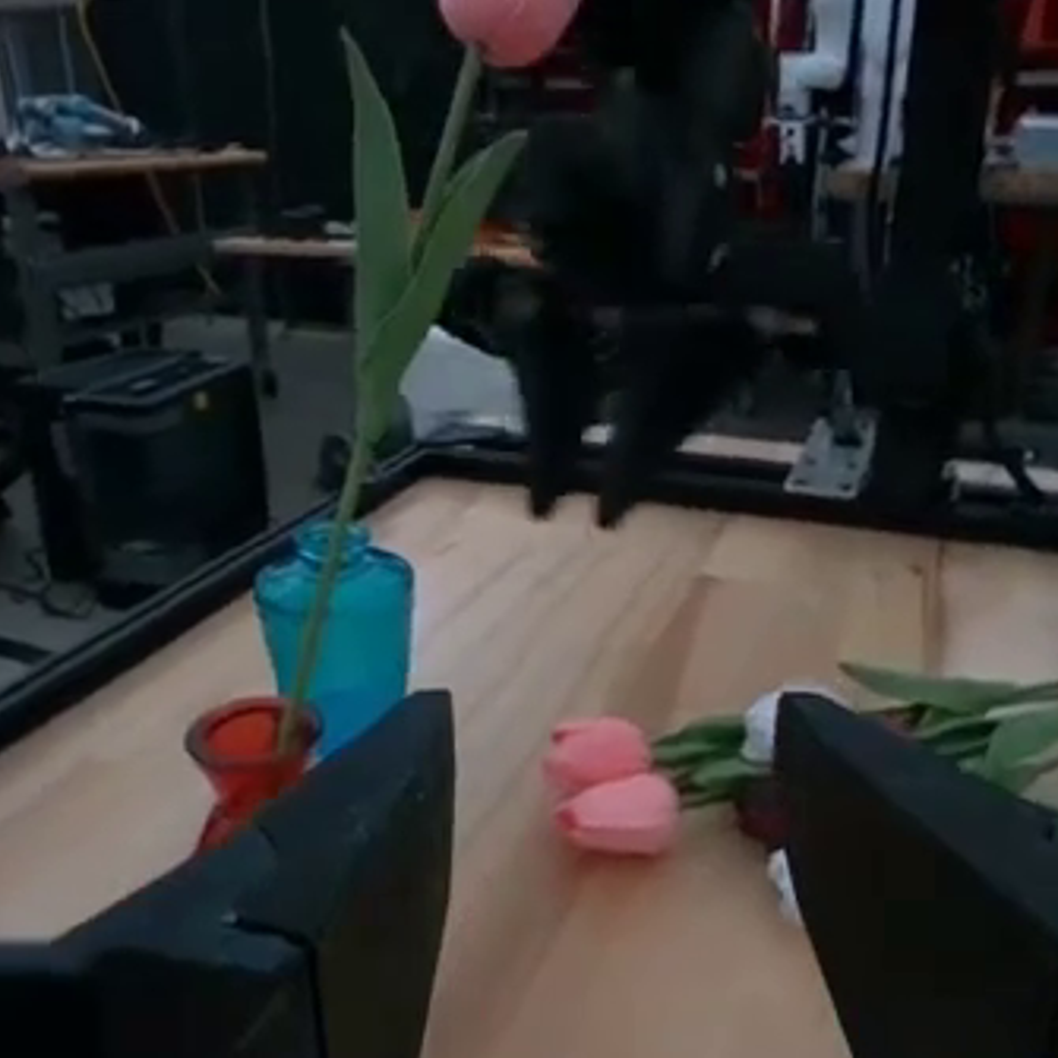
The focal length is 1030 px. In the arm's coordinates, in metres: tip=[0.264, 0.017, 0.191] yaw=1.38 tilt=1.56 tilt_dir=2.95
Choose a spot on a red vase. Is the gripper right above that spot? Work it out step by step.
Red vase: pixel (254, 765)
Going straight down, the gripper lands: below the picture
Offset right in the picture ≈ -0.084 m
Offset up in the picture ≈ 0.143 m
Picture right, in the arm's axes = (cos(yaw), sin(yaw)) = (cos(1.38), sin(1.38)) = (0.190, 0.982)
Picture up, in the arm's axes = (-sin(yaw), cos(yaw)) = (-0.982, 0.190)
Move = offset right * picture right + offset up * picture up = -0.084 * (0.190, 0.982) + 0.143 * (-0.982, 0.190) = (-0.156, -0.055) m
Target = tip + move = (0.264, 0.017) + (-0.156, -0.055) = (0.108, -0.038) m
Length of the move = sqrt((-0.156)^2 + (-0.055)^2) = 0.165 m
Lined up (within 0.02 m)? 0.165 >= 0.02, so no
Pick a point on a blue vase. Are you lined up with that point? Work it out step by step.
Blue vase: pixel (358, 686)
Going straight down, the gripper lands: below the picture
Offset right in the picture ≈ -0.085 m
Offset up in the picture ≈ 0.307 m
Picture right, in the arm's axes = (cos(yaw), sin(yaw)) = (cos(1.38), sin(1.38)) = (0.190, 0.982)
Picture up, in the arm's axes = (-sin(yaw), cos(yaw)) = (-0.982, 0.190)
Move = offset right * picture right + offset up * picture up = -0.085 * (0.190, 0.982) + 0.307 * (-0.982, 0.190) = (-0.318, -0.025) m
Target = tip + move = (0.264, 0.017) + (-0.318, -0.025) = (-0.054, -0.008) m
Length of the move = sqrt((-0.318)^2 + (-0.025)^2) = 0.319 m
Lined up (within 0.02 m)? 0.319 >= 0.02, so no
